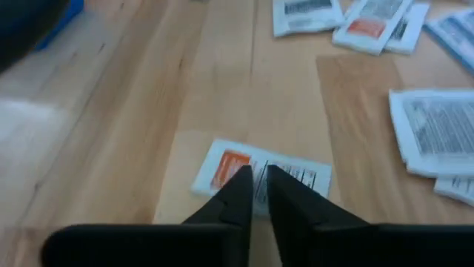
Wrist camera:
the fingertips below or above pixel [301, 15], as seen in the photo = below
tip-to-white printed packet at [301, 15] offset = 4cm right, 8cm up and 12cm forward
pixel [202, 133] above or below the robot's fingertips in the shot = above
